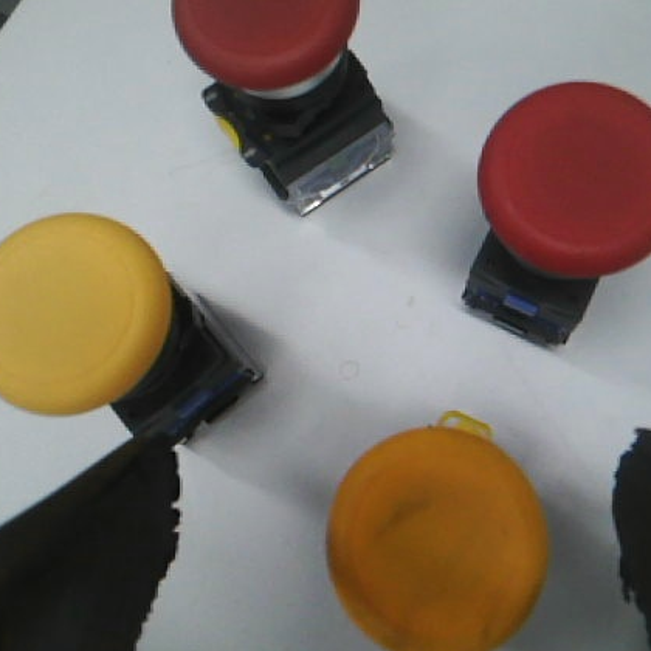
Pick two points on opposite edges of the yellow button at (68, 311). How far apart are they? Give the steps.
True span ≈ 3.8 cm
Edge pixels: (68, 214), (68, 413)
Span in pixels = 413 − 214 = 199 px
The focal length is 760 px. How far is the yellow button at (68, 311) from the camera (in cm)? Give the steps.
Distance from the camera = focal length × true span / span in pixels = 760 × 3.8 / 199 = 14.5 cm
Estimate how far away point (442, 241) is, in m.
0.220
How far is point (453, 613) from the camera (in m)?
0.127
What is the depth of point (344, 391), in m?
0.211
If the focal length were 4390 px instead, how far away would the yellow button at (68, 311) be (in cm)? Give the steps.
Distance from the camera = focal length × true span / span in pixels = 4390 × 3.8 / 199 = 83.8 cm
